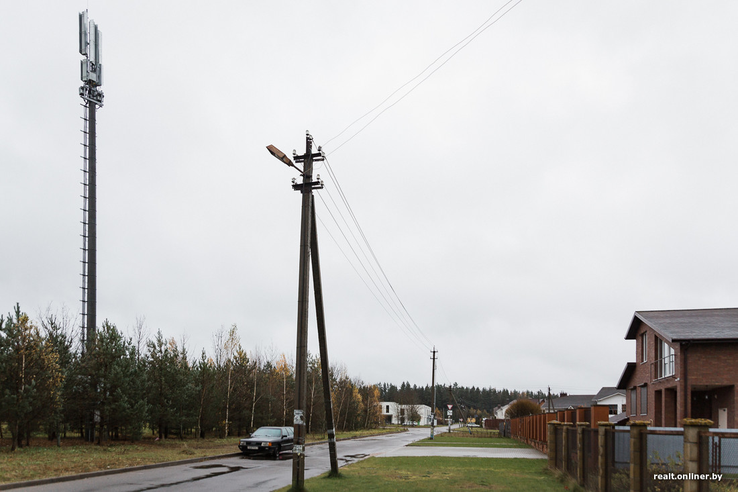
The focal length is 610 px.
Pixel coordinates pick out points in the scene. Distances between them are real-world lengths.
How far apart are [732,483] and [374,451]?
25.5 meters

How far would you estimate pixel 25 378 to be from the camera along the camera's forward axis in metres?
23.5

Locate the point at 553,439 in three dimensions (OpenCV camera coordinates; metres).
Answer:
(6.45, 6.79, 21.30)

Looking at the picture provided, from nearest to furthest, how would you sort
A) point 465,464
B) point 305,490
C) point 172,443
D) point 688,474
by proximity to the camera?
point 688,474, point 305,490, point 465,464, point 172,443

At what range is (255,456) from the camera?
26.8 metres

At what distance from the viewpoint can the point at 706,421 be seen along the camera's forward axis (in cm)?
856

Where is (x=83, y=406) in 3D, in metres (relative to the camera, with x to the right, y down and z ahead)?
(-13.67, 7.68, 29.12)

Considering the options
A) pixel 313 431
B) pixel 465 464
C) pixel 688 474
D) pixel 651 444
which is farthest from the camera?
pixel 313 431

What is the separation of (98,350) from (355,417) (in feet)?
158

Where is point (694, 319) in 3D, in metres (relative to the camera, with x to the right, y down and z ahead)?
(15.59, 3.51, 29.19)

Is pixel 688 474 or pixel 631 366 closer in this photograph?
pixel 688 474

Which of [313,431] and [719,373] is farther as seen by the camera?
[313,431]

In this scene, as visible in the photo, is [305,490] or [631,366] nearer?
[305,490]

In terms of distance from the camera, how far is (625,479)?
1112 centimetres

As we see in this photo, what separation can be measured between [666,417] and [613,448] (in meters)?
19.0

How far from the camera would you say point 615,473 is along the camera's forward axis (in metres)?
11.8

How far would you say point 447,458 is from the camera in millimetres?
25516

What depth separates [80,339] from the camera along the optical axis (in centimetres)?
3669

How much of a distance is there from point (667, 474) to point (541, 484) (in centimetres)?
730

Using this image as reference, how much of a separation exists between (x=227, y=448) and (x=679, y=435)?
2431cm

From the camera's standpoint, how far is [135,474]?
58.1 feet

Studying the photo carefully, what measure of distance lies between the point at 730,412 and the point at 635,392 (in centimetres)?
1091

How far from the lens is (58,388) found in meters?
25.6
